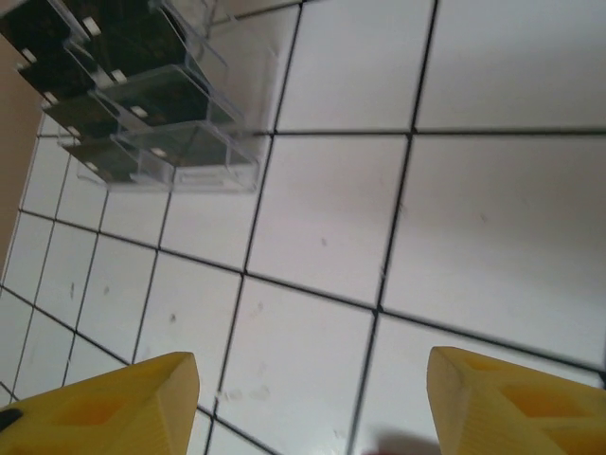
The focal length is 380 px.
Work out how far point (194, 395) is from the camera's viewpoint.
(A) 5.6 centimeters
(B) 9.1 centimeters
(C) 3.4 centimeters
(B)

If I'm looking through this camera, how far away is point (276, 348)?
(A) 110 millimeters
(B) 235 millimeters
(B)

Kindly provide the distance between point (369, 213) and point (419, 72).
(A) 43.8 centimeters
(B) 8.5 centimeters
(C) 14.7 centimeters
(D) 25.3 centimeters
(B)

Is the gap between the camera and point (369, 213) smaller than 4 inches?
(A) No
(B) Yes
(A)

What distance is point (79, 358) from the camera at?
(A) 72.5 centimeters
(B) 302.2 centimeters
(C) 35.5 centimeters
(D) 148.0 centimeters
(C)

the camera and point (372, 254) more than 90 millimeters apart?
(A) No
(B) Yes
(B)

